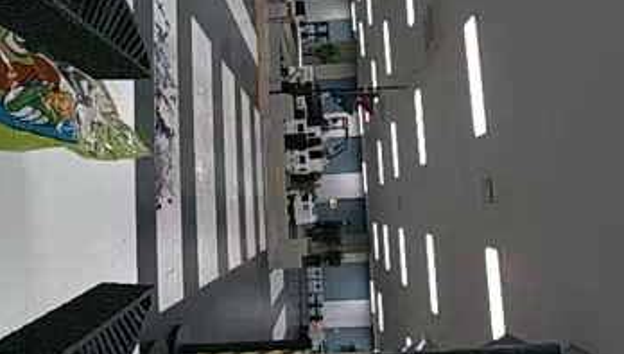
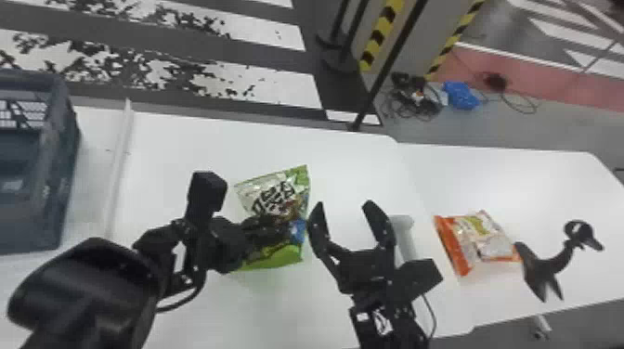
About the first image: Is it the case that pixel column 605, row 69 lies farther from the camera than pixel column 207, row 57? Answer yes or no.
no
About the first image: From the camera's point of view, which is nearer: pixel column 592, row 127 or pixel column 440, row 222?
pixel column 592, row 127
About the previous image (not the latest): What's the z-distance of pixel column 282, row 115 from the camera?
6.97 m
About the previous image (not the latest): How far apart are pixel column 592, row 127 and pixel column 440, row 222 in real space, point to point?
3.50 m
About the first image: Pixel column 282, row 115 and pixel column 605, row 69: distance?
5.17 m
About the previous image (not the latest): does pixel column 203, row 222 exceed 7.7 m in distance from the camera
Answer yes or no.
no
